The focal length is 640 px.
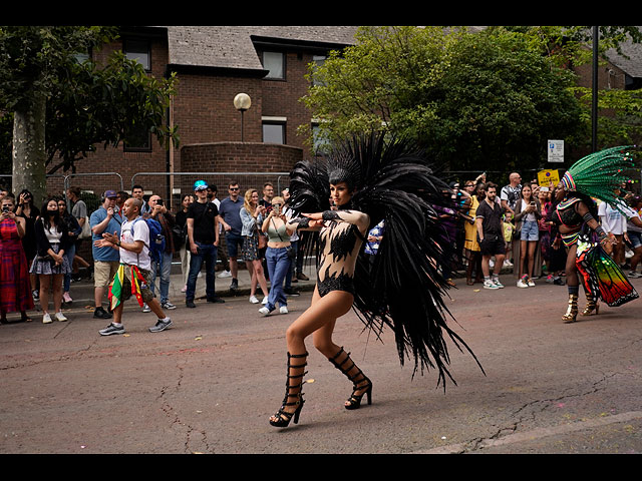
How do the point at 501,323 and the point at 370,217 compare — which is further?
the point at 501,323

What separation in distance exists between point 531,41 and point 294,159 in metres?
10.7

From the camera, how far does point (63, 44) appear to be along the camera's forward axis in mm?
11852

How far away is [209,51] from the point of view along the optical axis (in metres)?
24.1

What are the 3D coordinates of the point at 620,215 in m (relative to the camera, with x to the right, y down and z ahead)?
(6.22, -0.51, 13.30)

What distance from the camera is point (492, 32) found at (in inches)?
894

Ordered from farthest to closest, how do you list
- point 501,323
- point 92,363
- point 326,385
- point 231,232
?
point 231,232
point 501,323
point 92,363
point 326,385

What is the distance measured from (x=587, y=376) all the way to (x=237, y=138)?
65.3 ft

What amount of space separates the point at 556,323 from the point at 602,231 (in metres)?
1.33

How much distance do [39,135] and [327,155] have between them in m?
9.24

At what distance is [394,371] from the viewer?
6.25 metres

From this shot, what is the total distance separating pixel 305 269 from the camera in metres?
14.4

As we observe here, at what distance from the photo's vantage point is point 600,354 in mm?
6641

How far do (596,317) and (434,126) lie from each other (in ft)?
39.3

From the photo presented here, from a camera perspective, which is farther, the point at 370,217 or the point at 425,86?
the point at 425,86

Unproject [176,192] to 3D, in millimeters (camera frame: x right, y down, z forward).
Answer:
(-3496, -1149, 15438)

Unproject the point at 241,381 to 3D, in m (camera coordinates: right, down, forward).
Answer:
(-0.75, 1.32, 6.02)

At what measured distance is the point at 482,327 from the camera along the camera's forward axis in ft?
27.1

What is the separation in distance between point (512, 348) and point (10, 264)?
7.25m

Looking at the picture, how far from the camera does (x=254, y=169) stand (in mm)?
18000

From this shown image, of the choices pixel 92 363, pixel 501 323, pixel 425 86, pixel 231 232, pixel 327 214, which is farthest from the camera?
pixel 425 86

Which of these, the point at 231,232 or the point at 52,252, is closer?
the point at 52,252

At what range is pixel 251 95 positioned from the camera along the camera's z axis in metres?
24.3
